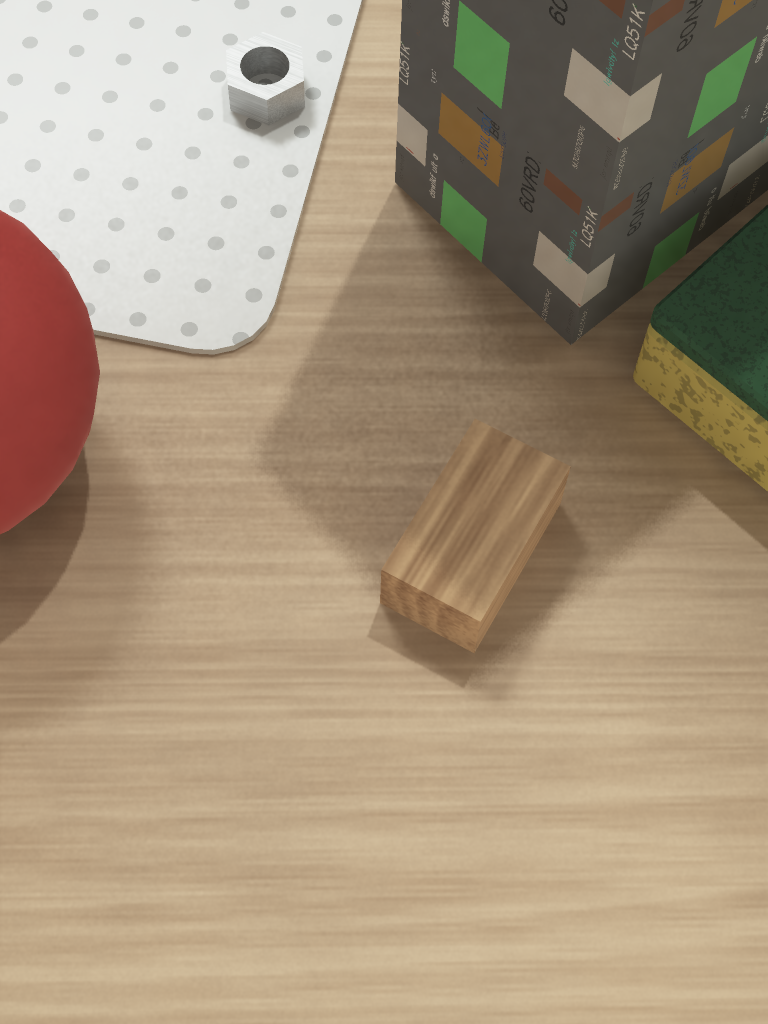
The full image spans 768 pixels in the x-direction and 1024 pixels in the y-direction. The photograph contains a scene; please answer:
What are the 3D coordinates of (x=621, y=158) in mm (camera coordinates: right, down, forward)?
(48, -71, 318)

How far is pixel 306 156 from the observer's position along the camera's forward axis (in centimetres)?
40.1

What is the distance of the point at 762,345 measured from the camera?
1.133 ft

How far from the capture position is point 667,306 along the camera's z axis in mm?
349

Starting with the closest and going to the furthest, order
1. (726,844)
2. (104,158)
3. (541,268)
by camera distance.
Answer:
1. (726,844)
2. (541,268)
3. (104,158)

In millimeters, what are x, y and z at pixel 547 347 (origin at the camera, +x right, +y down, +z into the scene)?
(39, -40, 380)

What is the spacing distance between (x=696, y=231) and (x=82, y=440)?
0.519 ft

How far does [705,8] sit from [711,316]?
75mm

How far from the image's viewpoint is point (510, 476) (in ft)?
1.129

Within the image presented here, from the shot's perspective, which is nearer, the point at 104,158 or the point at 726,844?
the point at 726,844

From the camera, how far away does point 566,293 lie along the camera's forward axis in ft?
1.200

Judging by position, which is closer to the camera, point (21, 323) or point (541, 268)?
point (21, 323)

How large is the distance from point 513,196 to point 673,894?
156mm

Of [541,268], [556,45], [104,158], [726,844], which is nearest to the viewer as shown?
[556,45]

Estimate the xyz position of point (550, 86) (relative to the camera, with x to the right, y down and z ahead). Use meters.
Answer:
(0.034, -0.086, 0.318)

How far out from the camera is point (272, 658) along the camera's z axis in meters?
0.345

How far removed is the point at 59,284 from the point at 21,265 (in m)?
0.011

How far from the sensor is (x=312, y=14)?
421 millimetres

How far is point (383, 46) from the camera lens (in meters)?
0.420

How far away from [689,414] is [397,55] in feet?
0.428

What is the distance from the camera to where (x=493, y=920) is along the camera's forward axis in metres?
0.321

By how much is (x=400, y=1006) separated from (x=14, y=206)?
21.4 centimetres
